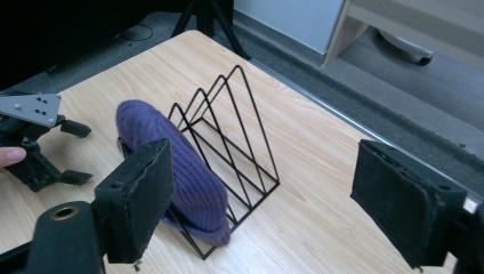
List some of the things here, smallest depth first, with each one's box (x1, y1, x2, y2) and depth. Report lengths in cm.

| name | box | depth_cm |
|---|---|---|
| purple knit beanie | [116, 100, 231, 247] | 25.9 |
| black wire rack | [169, 65, 280, 259] | 46.4 |

